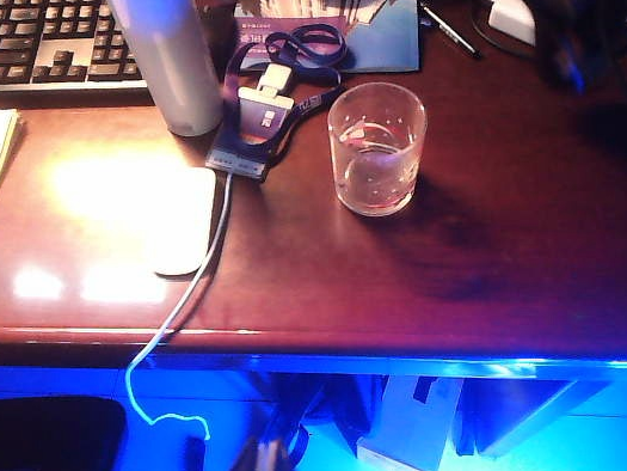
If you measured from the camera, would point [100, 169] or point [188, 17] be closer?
point [188, 17]
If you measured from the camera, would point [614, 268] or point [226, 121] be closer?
point [614, 268]
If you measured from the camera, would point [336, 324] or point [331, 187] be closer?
point [336, 324]
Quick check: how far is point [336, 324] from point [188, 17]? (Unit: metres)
approx. 0.284 metres
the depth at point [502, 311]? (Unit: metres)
approx. 0.440 metres
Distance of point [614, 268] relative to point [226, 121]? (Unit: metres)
approx. 0.382 metres
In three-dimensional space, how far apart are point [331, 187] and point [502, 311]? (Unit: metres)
approx. 0.188 metres
